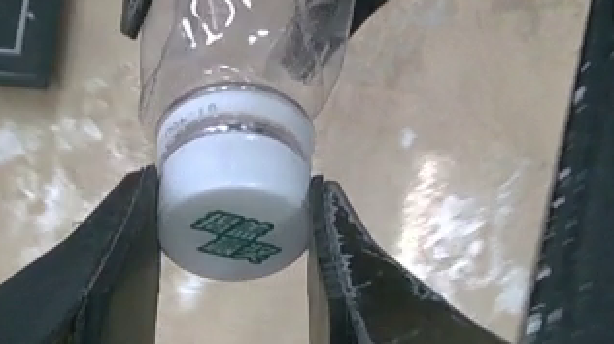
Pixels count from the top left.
Given a maximum jaw aperture of 0.01 m, is the white cap located at (234, 220) narrow enough to be grasped between the jaws?
a. No b. Yes
Answer:
a
In the image, going from the bottle located at (251, 10) to the white cap located at (234, 220), is the direction up or down?
a. up b. down
Answer:
b
